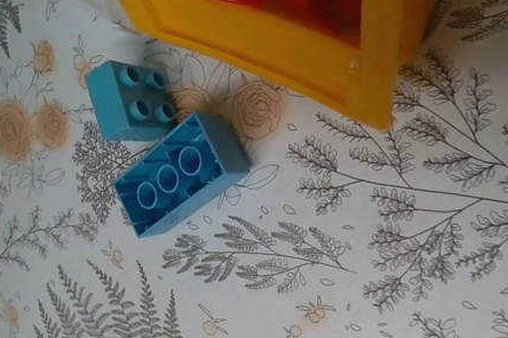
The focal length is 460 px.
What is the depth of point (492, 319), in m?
0.177
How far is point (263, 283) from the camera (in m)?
0.223
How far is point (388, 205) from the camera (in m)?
0.188
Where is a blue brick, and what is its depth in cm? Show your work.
Location: (198, 161)
Endpoints: (156, 145), (201, 206)
Size in the image = sqrt((201 - 156)**2 + (206 - 145)**2) = 76 px
True size ~ 3.5 cm
Depth = focal length * true size / size in the image = 460 * 3.5 / 76 = 21.2 cm
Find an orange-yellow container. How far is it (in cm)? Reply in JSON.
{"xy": [348, 74], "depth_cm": 14.7}
